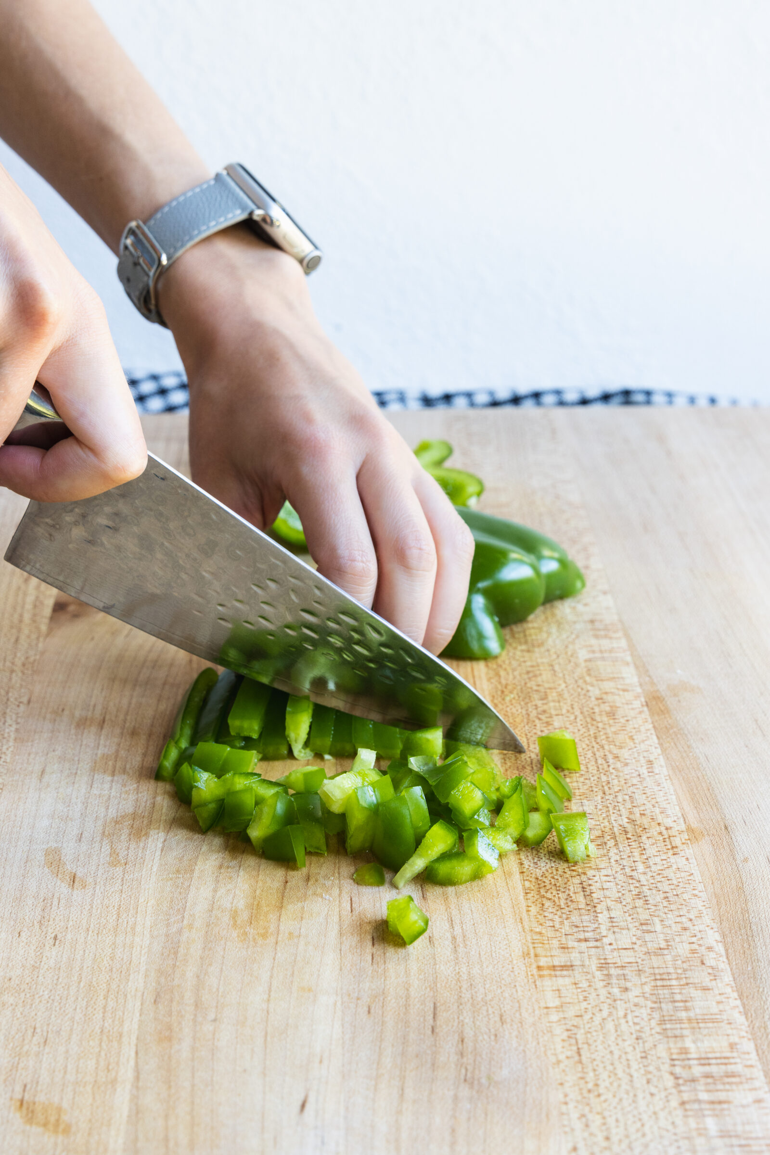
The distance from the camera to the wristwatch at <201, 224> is 60.8cm.
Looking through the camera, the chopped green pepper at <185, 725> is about 55.6cm away.
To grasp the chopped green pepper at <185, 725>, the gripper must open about 0.8cm.
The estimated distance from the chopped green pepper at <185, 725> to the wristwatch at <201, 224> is 20.5cm.
